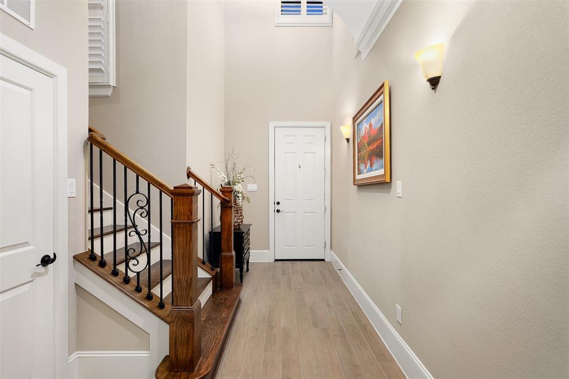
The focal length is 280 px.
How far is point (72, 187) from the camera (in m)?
1.77
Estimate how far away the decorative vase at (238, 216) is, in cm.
393.0
